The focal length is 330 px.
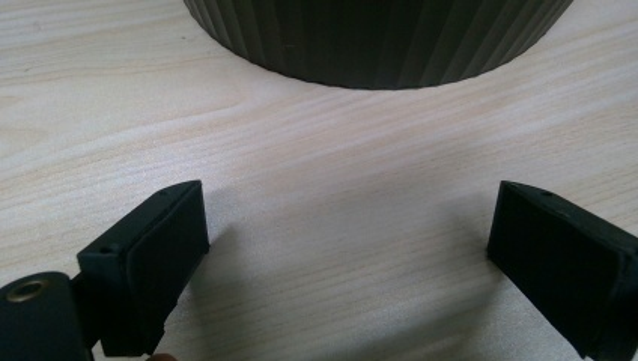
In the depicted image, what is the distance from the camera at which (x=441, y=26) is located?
102mm

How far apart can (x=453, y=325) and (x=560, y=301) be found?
31 mm

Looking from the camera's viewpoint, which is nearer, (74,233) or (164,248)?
(164,248)

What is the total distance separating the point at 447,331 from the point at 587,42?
139 mm

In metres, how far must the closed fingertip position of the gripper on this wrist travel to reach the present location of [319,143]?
0.023

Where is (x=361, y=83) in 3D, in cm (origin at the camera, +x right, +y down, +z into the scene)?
(1.7, -3.7, 12.5)

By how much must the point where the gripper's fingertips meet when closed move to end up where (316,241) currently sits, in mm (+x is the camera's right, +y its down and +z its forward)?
(-10, 11, -12)

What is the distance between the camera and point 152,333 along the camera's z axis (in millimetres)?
66

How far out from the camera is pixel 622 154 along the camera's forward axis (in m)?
0.115

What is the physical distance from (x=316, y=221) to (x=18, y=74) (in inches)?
5.46

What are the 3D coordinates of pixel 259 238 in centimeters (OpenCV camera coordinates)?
(-1.8, 1.8, 10.2)

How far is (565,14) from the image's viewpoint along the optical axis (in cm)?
14.8

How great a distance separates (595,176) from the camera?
11.1 centimetres

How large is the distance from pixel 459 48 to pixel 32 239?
15.4 cm

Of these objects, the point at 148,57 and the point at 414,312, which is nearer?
the point at 414,312

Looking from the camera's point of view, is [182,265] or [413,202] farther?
[413,202]

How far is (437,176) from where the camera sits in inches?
4.37

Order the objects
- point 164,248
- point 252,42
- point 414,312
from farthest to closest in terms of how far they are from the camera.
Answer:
point 252,42
point 414,312
point 164,248

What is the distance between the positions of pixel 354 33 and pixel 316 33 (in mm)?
13

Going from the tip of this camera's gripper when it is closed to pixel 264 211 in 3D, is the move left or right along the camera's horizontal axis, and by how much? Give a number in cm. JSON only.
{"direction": "left", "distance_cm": 2.7}

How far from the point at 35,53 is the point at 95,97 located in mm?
42

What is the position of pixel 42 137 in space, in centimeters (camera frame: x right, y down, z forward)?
(-10.2, -1.6, 12.0)

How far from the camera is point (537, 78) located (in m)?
0.131

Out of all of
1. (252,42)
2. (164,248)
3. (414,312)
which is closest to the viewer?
(164,248)

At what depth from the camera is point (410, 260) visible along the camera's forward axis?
0.098 metres

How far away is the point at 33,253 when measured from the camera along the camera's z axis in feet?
0.330

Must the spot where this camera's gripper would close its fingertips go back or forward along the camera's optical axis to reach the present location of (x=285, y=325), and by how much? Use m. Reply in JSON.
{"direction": "back", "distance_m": 0.023}
